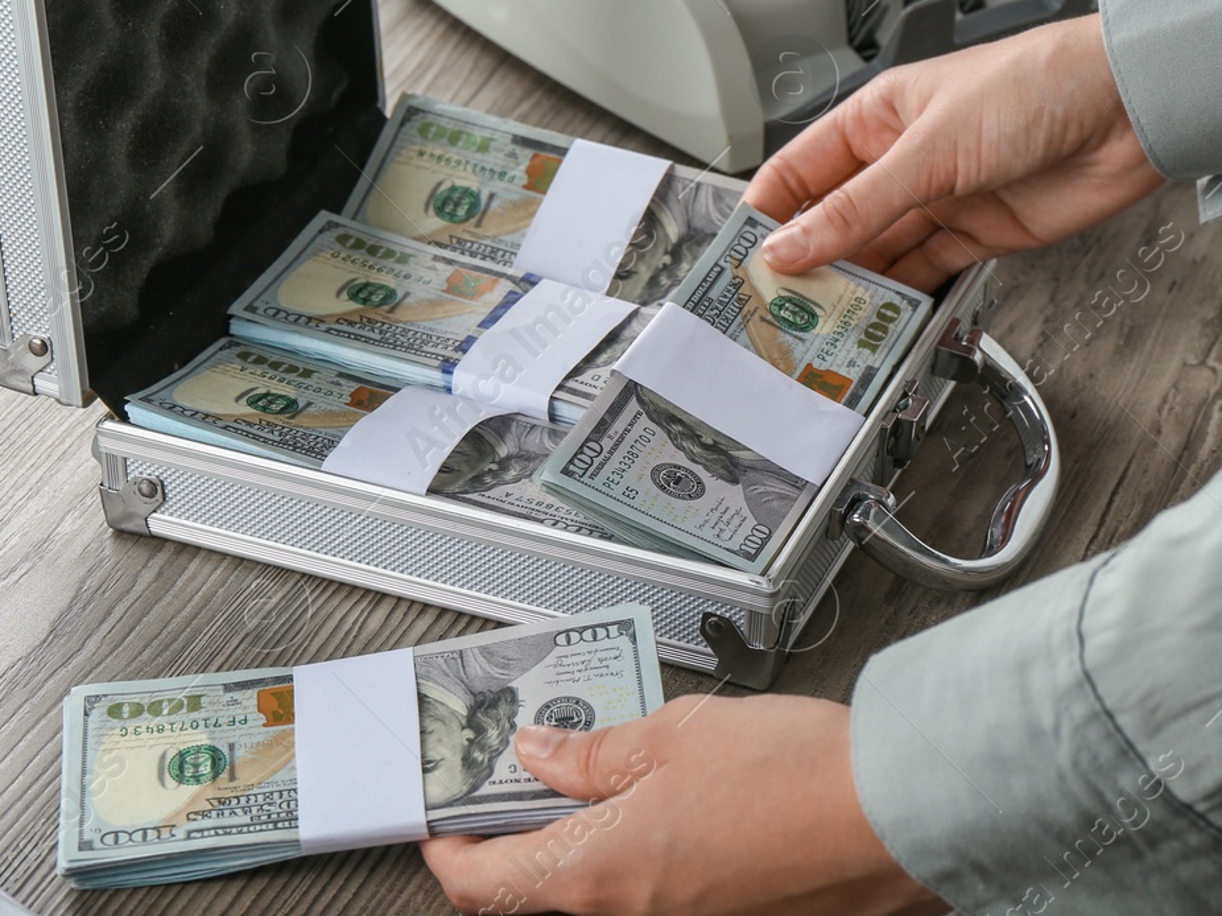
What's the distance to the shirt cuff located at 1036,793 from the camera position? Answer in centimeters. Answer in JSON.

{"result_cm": 57.0}

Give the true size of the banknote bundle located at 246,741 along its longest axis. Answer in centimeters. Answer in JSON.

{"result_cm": 16.0}

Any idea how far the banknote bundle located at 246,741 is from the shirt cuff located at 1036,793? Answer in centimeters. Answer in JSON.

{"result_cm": 22.7}

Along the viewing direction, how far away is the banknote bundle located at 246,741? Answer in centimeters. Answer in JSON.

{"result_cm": 70.6}

